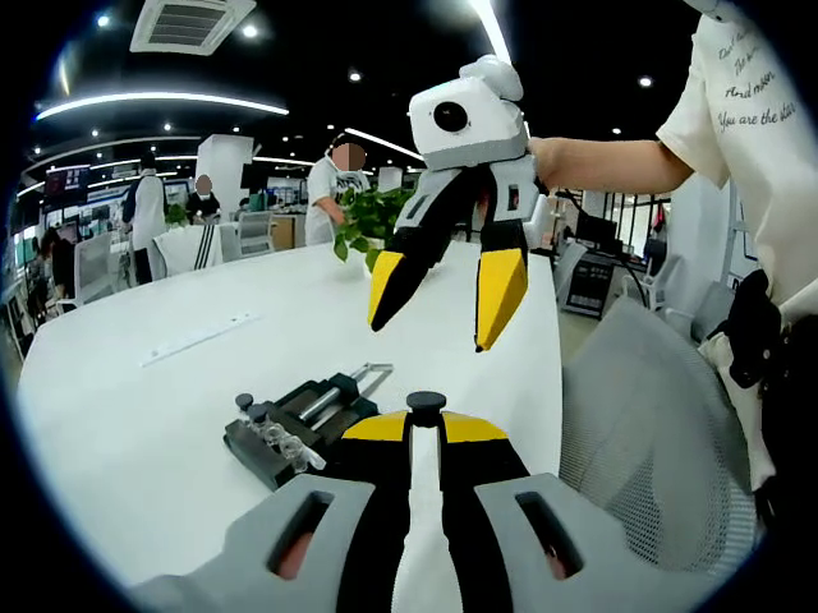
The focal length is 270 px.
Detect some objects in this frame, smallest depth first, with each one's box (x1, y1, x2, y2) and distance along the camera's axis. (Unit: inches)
clear plastic tube: [279, 434, 308, 474]; 7.1 in
clear plastic tube: [262, 421, 289, 446]; 7.4 in
green potted plant: [334, 188, 414, 271]; 29.5 in
gray mesh chair: [238, 211, 275, 258]; 95.7 in

